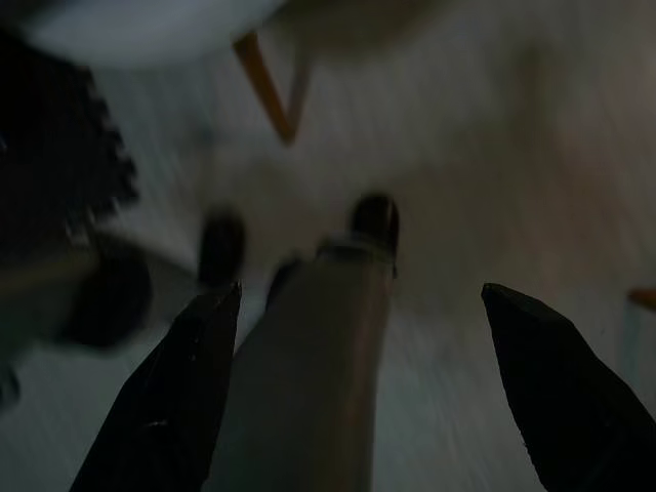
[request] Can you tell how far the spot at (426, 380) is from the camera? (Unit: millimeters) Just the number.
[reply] 592
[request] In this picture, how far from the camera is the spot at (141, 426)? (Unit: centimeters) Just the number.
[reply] 6.5
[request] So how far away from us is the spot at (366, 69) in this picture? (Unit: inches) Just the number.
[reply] 22.6
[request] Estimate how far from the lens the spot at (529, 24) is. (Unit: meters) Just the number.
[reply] 0.535
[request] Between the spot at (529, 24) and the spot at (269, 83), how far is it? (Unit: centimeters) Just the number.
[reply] 34.7
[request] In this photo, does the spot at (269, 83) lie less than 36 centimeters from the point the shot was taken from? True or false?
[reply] false
